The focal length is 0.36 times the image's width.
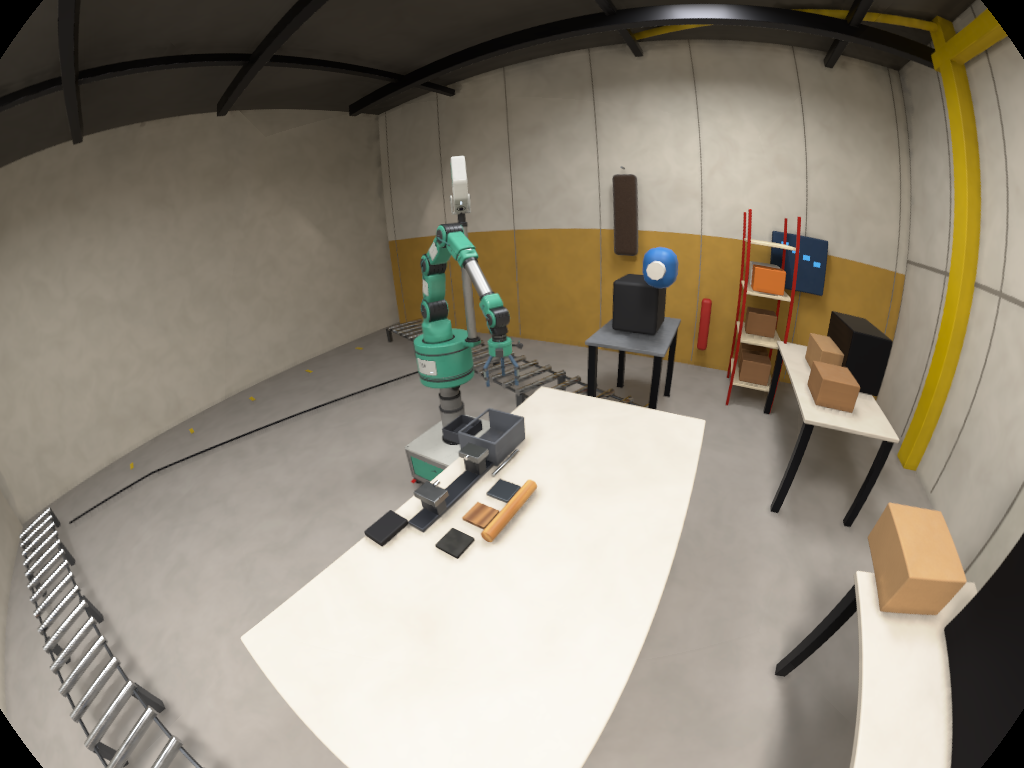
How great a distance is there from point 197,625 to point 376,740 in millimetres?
1792

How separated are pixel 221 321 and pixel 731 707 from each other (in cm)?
600.0

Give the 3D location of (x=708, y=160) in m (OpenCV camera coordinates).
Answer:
(2.098, -2.386, 2.999)

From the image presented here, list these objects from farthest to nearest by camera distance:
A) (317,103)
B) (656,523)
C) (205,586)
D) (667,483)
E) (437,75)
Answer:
(317,103) > (437,75) > (205,586) > (667,483) > (656,523)

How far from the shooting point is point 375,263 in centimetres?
586.3

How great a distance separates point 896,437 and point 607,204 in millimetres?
3694

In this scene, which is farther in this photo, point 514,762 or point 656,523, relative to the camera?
point 656,523

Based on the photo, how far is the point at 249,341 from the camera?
4.19m

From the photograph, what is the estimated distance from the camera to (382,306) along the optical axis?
6.21 metres

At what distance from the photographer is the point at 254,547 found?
183.2 cm

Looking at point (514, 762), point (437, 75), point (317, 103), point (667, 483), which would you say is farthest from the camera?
point (317, 103)

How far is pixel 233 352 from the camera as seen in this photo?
3995 millimetres

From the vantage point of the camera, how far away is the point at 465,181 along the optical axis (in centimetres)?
153.2

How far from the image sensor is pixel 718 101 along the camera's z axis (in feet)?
8.58

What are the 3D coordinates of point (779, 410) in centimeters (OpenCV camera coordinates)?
(265.9, 26.3, 295.3)

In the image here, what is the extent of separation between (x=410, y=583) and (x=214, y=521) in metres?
2.30

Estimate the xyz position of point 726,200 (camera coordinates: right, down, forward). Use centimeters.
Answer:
(228.8, -195.7, 309.1)

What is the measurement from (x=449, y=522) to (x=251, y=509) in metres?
2.10

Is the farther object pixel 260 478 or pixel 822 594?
pixel 260 478

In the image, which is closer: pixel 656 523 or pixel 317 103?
pixel 656 523

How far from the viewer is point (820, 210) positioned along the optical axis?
2534 millimetres

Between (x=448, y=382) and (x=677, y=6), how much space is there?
366.8 cm

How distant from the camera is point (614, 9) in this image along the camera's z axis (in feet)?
6.20
